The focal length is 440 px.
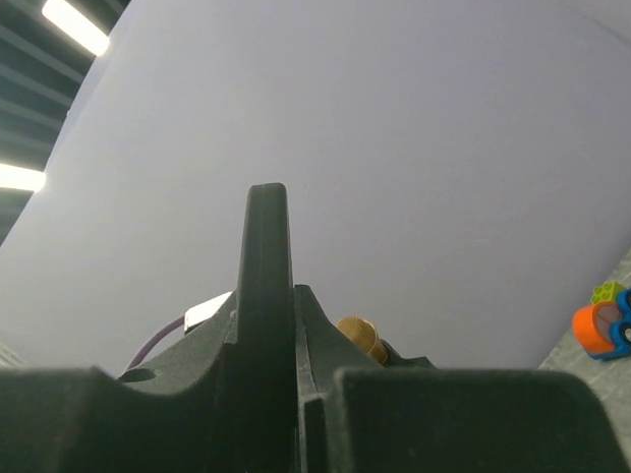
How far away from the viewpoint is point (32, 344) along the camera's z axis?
784 mm

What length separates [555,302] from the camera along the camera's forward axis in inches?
28.27

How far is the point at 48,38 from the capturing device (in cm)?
228.1

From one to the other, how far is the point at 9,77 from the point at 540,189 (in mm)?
2603

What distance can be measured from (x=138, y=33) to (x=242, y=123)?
24.6 centimetres

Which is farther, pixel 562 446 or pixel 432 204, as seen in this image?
pixel 432 204

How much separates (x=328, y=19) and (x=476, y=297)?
512mm

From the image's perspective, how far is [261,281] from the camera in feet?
0.37

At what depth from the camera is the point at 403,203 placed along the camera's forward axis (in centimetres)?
72.7

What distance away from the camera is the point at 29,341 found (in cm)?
78.4

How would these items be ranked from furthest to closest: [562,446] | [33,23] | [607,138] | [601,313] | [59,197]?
[33,23], [59,197], [607,138], [601,313], [562,446]

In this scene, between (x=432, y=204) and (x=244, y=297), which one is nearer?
(x=244, y=297)

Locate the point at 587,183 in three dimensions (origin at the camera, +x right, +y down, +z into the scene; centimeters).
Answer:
(42.4, -8.3, 70.7)

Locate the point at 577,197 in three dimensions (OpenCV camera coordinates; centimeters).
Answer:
(40.9, -6.0, 70.9)

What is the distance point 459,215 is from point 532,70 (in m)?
0.25

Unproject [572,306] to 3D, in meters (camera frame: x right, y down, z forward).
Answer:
(0.406, 0.111, 0.716)

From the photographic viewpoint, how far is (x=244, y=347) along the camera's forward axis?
0.10 meters

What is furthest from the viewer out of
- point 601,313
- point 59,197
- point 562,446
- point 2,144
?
point 2,144

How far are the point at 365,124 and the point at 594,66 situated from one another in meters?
0.36

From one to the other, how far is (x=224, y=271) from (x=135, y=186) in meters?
0.22

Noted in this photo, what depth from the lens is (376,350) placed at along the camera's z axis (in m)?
0.52

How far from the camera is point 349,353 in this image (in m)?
0.09

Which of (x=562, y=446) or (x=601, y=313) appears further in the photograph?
(x=601, y=313)
